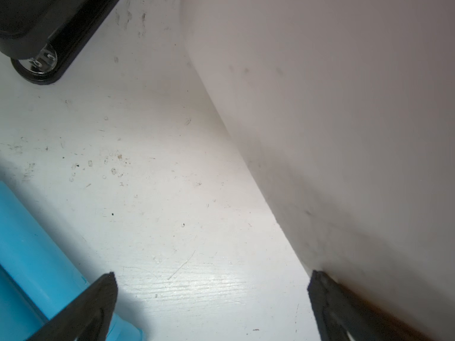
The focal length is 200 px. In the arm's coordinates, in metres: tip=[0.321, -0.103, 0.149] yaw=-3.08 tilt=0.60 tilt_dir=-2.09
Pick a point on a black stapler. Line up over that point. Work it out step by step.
Black stapler: at (34, 34)
Where the gripper would land: (171, 221)
Offset right in the picture ≈ -0.104 m
Offset up in the picture ≈ 0.141 m
Picture right, in the arm's axes = (cos(yaw), sin(yaw)) = (cos(-3.08), sin(-3.08)) = (-0.998, -0.062)
Picture up, in the arm's axes = (-sin(yaw), cos(yaw)) = (0.062, -0.998)
Move = offset right × picture right + offset up × picture up = -0.104 × (-0.998, -0.062) + 0.141 × (0.062, -0.998) = (0.113, -0.134) m
Target = tip + move = (0.321, -0.103) + (0.113, -0.134) = (0.434, -0.237) m
Length of the move = √(0.113² + (-0.134)²) = 0.175 m
Lined up before moving (within 0.02 m)? 0.175 ≥ 0.02, so no
